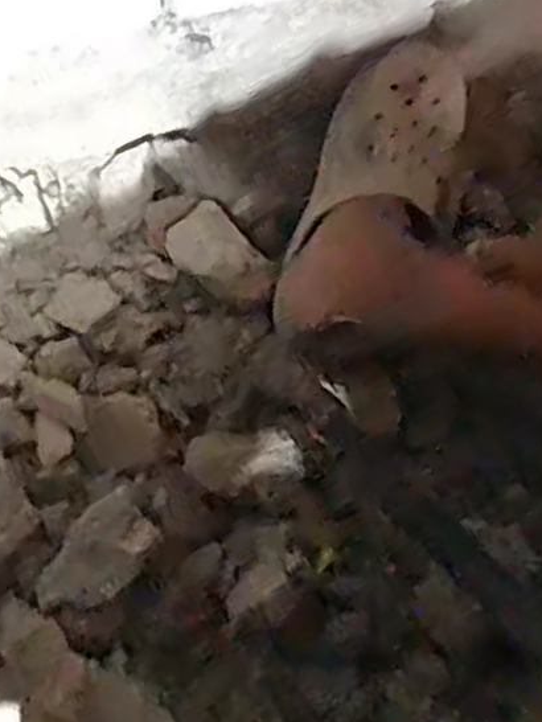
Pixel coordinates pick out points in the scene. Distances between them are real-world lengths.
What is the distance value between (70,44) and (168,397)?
0.281 m

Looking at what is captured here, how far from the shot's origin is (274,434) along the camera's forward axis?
692 millimetres

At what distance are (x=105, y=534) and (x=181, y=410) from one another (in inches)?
4.37

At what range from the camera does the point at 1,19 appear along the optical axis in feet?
1.841

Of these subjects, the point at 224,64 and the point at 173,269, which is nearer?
the point at 224,64

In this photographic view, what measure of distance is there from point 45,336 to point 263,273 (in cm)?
18.3

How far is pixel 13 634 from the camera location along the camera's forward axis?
2.097 ft

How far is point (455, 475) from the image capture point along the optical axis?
0.709m

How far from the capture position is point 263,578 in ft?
2.208

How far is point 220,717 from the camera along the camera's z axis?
0.651 meters

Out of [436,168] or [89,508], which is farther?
[436,168]

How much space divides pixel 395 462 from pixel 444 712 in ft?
0.590

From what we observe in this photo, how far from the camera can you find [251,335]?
0.716 metres

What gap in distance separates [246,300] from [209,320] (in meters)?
0.036

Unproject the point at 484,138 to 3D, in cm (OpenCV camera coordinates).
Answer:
(19.2, -20.2, 78.7)

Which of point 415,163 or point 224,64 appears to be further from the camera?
point 415,163

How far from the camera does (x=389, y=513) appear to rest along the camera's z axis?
0.714m

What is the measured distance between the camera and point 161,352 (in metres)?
0.709

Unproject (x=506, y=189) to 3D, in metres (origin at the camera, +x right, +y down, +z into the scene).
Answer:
(0.221, -0.163, 0.828)

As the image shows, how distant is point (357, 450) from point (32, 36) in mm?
401

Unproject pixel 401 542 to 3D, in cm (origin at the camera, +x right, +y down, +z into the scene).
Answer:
(9.9, 13.7, 71.0)
